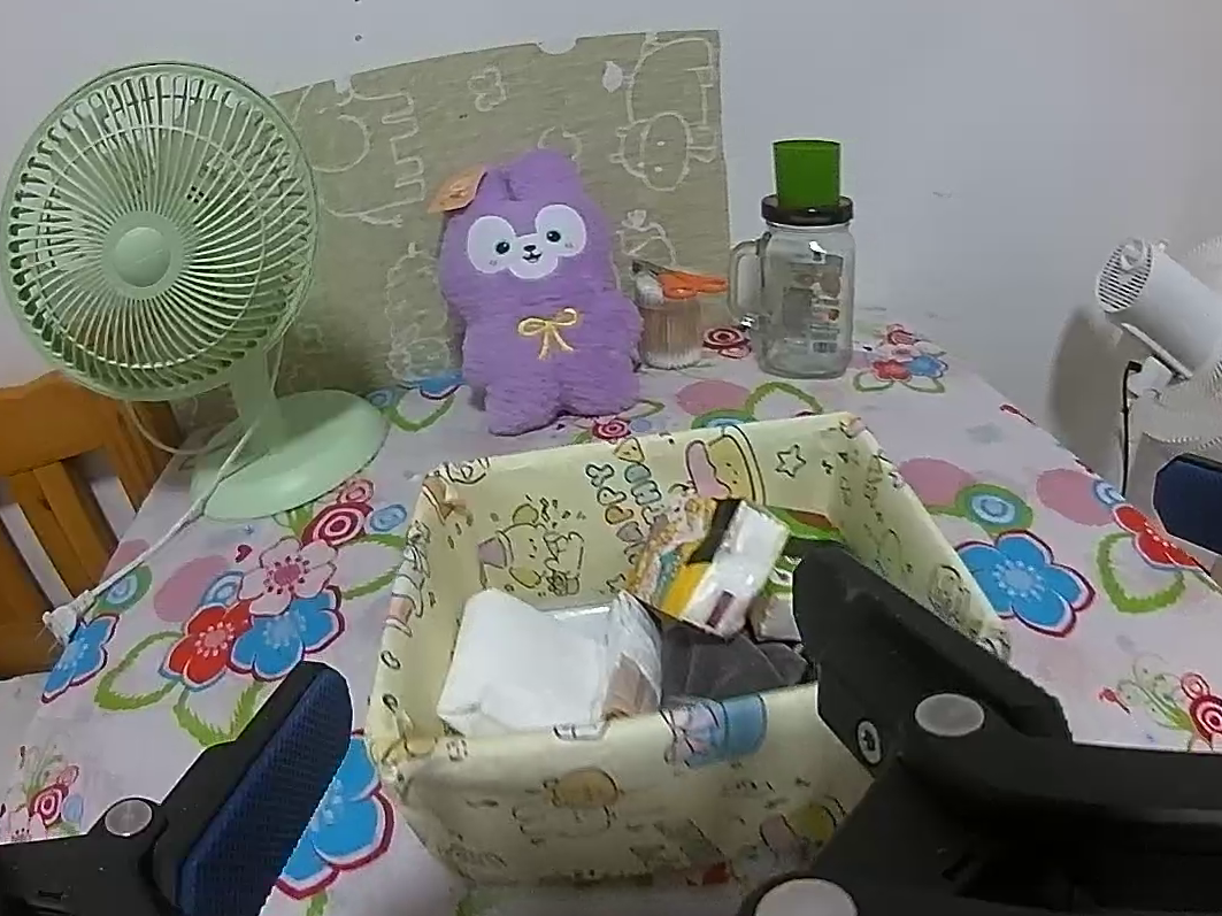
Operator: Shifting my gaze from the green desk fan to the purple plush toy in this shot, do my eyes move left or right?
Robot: Right
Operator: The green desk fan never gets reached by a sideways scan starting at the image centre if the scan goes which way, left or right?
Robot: Right
